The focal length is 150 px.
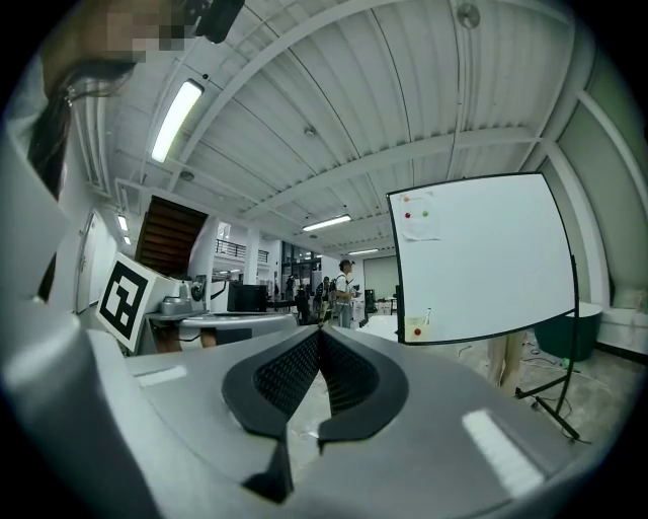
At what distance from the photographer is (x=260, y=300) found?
2421 mm

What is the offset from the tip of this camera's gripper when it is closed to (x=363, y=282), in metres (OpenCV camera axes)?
(1.121, 0.670, 4.090)

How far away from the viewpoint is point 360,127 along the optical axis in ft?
4.599

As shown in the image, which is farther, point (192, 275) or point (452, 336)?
point (192, 275)

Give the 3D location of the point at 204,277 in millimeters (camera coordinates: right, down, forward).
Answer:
(-2251, 385, 2413)

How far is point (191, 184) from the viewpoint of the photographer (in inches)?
79.43

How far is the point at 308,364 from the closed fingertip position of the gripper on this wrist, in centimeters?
2.6

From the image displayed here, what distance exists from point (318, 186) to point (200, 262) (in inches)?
111.10

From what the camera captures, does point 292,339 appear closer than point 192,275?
Yes

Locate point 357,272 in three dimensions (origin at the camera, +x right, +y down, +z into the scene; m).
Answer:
(0.957, 0.444, 4.298)

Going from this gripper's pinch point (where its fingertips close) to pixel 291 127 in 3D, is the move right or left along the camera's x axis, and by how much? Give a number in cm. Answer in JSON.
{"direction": "left", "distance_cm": 36.8}

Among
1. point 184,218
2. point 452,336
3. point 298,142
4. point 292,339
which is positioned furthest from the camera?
point 184,218

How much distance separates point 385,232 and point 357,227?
82.7 centimetres

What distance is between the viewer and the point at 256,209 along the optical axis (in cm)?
290.8

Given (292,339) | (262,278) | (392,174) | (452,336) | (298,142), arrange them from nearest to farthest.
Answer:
(292,339)
(452,336)
(298,142)
(392,174)
(262,278)

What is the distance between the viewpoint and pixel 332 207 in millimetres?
3171

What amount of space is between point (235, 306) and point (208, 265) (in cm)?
99.5

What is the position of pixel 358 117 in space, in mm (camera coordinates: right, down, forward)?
(368, -1492, 1276)

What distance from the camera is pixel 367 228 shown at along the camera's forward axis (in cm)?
381.0

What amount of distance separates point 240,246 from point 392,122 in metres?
4.123

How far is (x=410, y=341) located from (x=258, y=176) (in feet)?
8.800

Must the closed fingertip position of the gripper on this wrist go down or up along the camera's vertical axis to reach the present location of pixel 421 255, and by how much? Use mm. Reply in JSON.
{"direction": "up", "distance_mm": 57}

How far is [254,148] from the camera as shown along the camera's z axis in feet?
5.288

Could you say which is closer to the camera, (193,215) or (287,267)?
(193,215)

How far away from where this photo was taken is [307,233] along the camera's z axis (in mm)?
3911

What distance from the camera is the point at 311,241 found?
4.044m

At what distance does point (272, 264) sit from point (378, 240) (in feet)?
9.686
